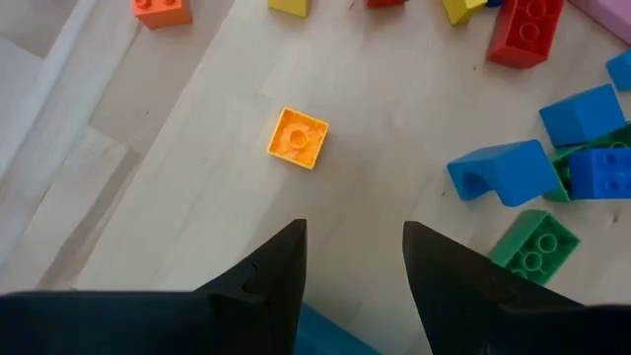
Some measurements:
<question>If this camera image were flipped horizontally twice, which side of the small orange block at (299, 136) would the small yellow block at (463, 14) be on: left or right?
(A) left
(B) right</question>
<answer>(B)</answer>
<question>Going straight to the small yellow block at (463, 14) from the small orange block at (299, 136), does the wrist move toward the image's left or right side?
(A) left
(B) right</question>
<answer>(B)</answer>
